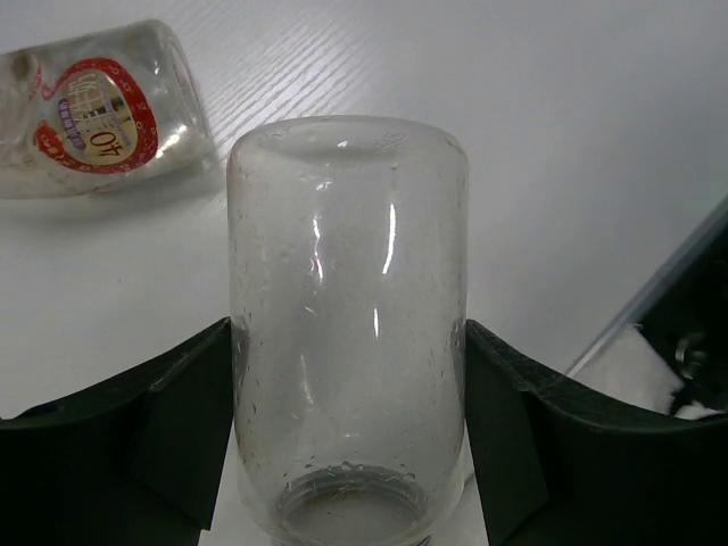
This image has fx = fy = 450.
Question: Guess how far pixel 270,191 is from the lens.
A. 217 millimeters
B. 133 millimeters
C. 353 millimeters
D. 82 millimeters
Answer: B. 133 millimeters

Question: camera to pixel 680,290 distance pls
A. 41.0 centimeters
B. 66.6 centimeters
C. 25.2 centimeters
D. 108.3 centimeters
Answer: C. 25.2 centimeters

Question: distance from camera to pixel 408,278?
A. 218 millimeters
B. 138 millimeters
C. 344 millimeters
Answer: B. 138 millimeters

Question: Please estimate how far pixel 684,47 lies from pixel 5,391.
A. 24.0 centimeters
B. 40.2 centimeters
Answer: B. 40.2 centimeters

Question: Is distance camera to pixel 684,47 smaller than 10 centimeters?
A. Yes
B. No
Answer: B. No

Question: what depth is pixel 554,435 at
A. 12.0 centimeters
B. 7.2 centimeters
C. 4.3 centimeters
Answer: B. 7.2 centimeters

